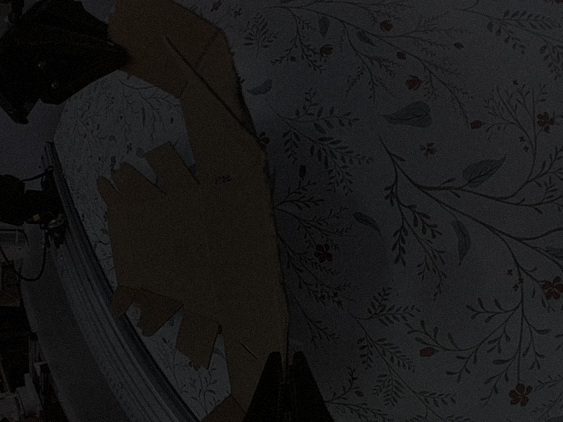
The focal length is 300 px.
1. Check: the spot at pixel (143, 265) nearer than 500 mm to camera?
Yes
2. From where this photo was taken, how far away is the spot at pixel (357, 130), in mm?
The z-distance from the camera to the spot at pixel (357, 130) is 203 mm.
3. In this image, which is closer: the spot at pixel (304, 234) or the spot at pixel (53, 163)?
Of the spot at pixel (53, 163) and the spot at pixel (304, 234), the one nearer the lens is the spot at pixel (304, 234).
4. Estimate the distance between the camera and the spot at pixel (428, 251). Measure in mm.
The scene depth at the spot at pixel (428, 251) is 175 mm.
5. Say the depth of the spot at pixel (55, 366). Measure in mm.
The distance between the camera and the spot at pixel (55, 366) comes out to 537 mm.
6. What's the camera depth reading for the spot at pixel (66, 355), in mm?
The depth of the spot at pixel (66, 355) is 480 mm.
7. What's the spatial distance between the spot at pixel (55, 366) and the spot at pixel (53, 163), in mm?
The direct distance between the spot at pixel (55, 366) and the spot at pixel (53, 163) works out to 504 mm.
